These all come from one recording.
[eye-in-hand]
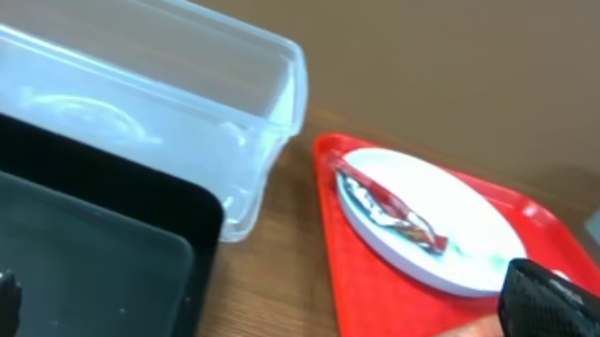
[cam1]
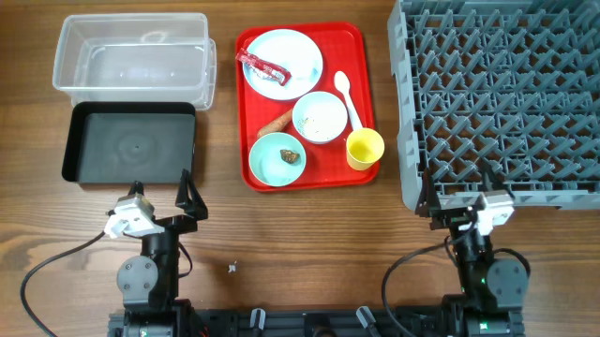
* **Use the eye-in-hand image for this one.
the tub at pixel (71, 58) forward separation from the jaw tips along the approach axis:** 221 millimeters
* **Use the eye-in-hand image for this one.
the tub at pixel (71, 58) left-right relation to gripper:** left
